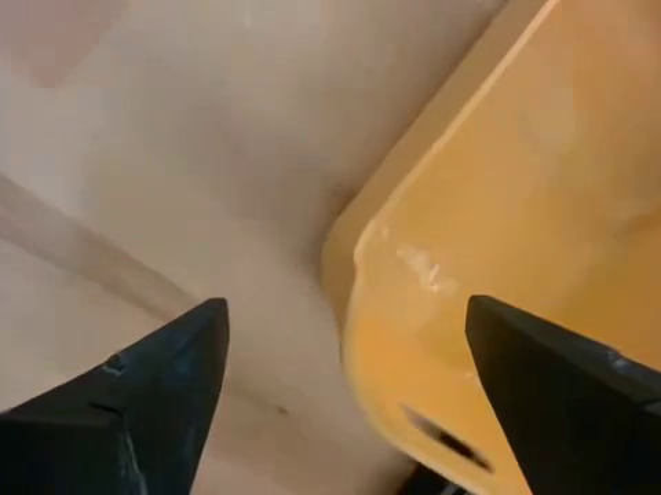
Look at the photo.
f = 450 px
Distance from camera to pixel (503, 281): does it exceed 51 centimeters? no
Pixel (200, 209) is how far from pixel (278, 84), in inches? 2.1 inches
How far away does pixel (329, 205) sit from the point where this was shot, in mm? 177 millimeters
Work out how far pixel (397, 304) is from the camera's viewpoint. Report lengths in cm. 19.7 centimeters
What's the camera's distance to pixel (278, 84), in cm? 15.9 centimeters
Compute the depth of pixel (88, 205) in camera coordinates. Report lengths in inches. 6.1 inches
